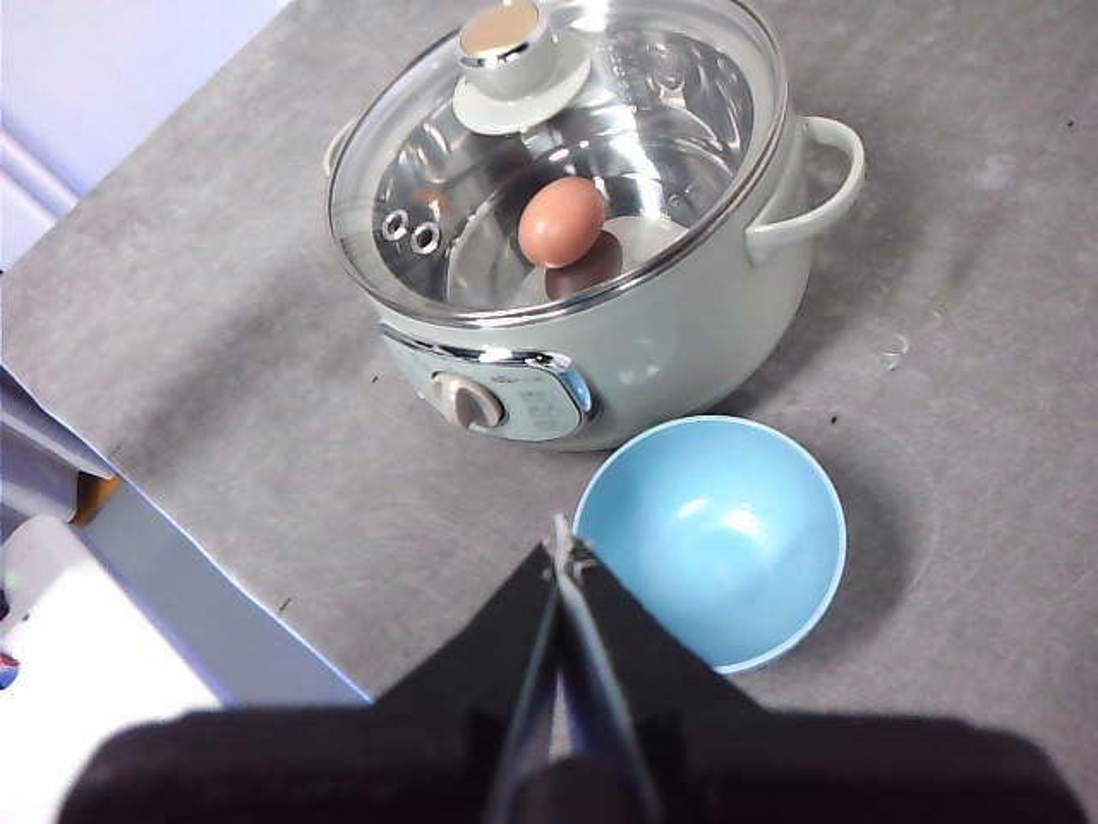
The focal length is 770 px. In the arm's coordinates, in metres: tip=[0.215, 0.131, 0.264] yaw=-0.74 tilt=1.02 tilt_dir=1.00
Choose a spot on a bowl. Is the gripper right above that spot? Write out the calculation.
Bowl: pixel (711, 536)
Going straight down, the gripper lands at: (715, 811)
Offset right in the picture ≈ 0.013 m
Offset up in the picture ≈ 0.120 m
Picture right, in the arm's axes = (cos(yaw), sin(yaw)) = (cos(-0.74), sin(-0.74)) = (0.738, -0.674)
Picture up, in the arm's axes = (-sin(yaw), cos(yaw)) = (0.674, 0.738)
Move = offset right × picture right + offset up × picture up = 0.013 × (0.738, -0.674) + 0.120 × (0.674, 0.738) = (0.090, 0.080) m
Goal = tip + move = (0.215, 0.131) + (0.090, 0.080) = (0.305, 0.211) m
Length of the move = √(0.090² + 0.080²) = 0.120 m
Lined up (within 0.02 m)? 0.120 ≥ 0.02, so no
